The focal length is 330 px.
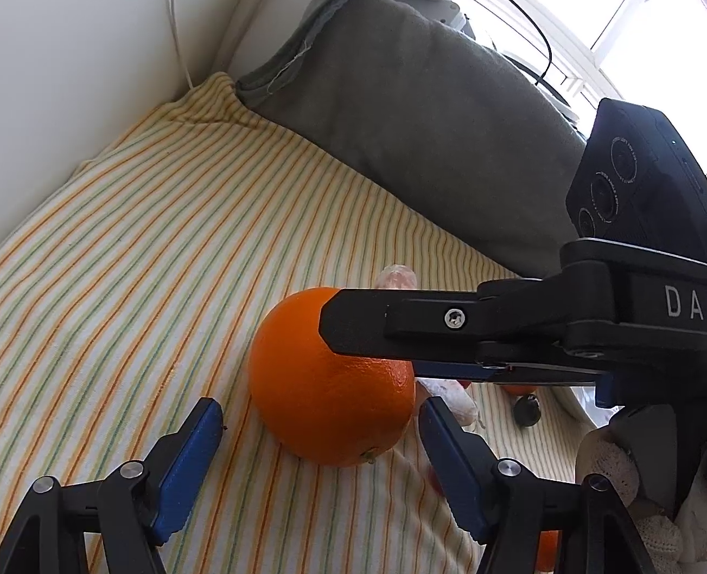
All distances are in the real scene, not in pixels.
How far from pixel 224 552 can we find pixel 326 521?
0.043 meters

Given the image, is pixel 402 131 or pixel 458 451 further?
pixel 402 131

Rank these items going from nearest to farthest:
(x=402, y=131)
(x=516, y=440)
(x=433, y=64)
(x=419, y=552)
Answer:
1. (x=419, y=552)
2. (x=516, y=440)
3. (x=433, y=64)
4. (x=402, y=131)

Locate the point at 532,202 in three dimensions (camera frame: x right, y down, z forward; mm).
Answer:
(196, -94, 321)

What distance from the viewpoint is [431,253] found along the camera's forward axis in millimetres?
308

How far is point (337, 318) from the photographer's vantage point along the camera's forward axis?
0.299ft

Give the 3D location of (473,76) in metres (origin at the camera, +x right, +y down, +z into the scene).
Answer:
(0.115, -0.197, 0.252)

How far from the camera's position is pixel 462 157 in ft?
1.000

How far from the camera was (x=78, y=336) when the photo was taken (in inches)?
3.97

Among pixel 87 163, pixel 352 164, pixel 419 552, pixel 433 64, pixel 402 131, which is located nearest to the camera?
pixel 419 552

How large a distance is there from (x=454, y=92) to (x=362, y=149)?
0.112 meters

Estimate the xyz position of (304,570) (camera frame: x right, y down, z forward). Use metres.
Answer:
(-0.016, 0.104, 0.089)

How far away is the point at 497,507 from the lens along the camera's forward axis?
0.203ft

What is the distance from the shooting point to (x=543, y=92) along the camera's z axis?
447mm

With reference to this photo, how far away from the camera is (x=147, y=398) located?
0.341ft

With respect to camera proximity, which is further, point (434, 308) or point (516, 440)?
point (516, 440)

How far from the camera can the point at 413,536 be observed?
4.69 inches

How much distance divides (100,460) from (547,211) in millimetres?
418

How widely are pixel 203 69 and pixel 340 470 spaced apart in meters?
0.356

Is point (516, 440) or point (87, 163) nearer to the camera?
point (87, 163)

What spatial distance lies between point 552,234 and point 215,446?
393 millimetres

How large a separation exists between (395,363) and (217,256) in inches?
4.65

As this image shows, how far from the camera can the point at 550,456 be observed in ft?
0.698
